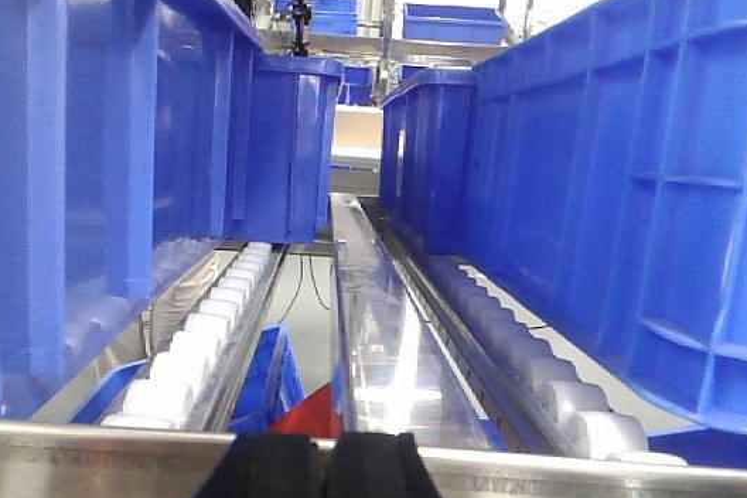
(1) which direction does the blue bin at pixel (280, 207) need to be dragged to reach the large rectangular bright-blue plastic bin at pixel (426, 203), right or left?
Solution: right
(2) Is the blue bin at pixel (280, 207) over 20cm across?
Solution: no
